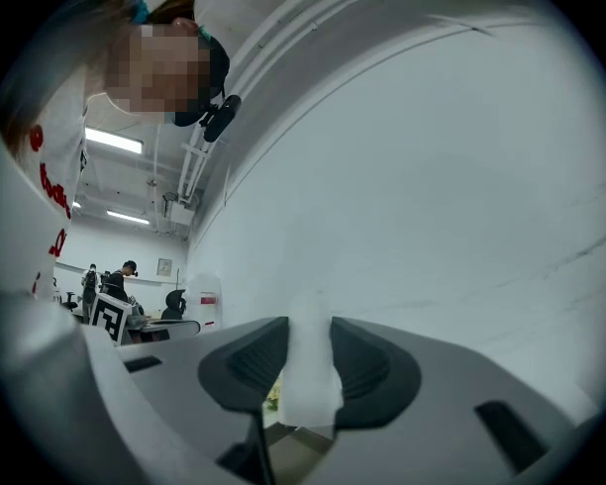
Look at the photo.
In camera coordinates, the surface at <269, 309> has a depth of 0.63 metres.
In camera coordinates, the surface at <277, 308> has a depth of 0.59 metres.
In camera coordinates, the surface at <382, 189> has a depth of 0.37 metres.
